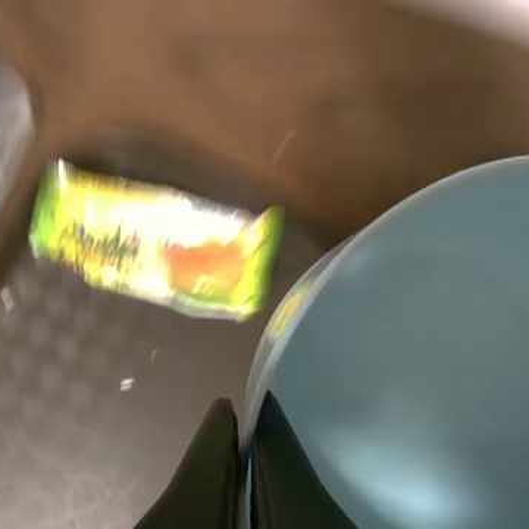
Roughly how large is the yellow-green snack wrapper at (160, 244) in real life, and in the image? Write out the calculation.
Actual size ≈ 13.0 cm
Opposite edges: (34, 218), (268, 268)
Size in the image = √((268 - 34)² + (268 - 218)²) = 239 px
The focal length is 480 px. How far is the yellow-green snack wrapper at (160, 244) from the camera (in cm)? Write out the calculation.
Depth = focal length × actual size / size in the image = 480 × 13.0 / 239 = 26.1 cm
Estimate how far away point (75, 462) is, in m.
0.246
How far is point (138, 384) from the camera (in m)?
0.255
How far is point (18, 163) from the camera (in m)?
0.268
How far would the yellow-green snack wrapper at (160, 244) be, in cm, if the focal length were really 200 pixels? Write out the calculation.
Depth = focal length × actual size / size in the image = 200 × 13.0 / 239 = 10.9 cm
